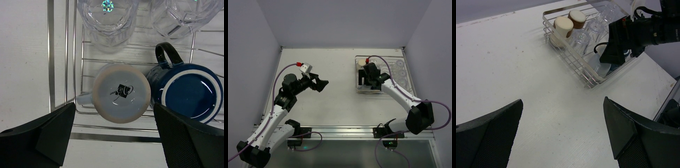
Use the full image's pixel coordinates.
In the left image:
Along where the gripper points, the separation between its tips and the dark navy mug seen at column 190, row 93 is 1.7 cm.
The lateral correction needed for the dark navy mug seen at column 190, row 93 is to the right.
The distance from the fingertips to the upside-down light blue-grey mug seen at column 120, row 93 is 1.4 cm.
